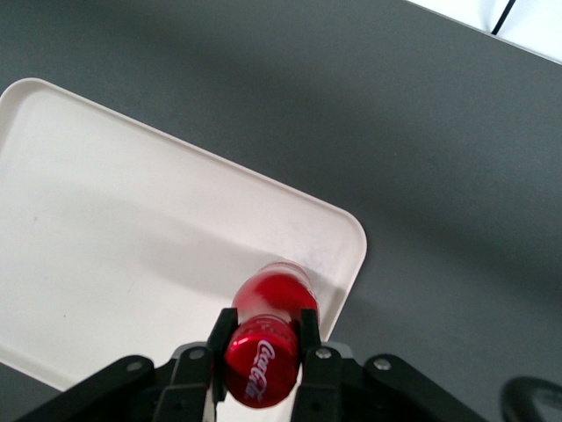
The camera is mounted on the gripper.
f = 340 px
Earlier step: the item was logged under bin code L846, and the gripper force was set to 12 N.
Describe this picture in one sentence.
A black gripper holds a red and clear Coca-Cola bottle over a white tray on a dark grey surface.
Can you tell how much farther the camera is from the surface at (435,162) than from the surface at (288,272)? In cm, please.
Something like 11.3 cm.
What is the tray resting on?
A dark grey surface
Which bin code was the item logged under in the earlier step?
L846
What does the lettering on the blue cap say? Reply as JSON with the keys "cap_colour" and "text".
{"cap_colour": "red, not blue", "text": "Coca-Cola"}
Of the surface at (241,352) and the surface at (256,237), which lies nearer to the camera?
The surface at (241,352).
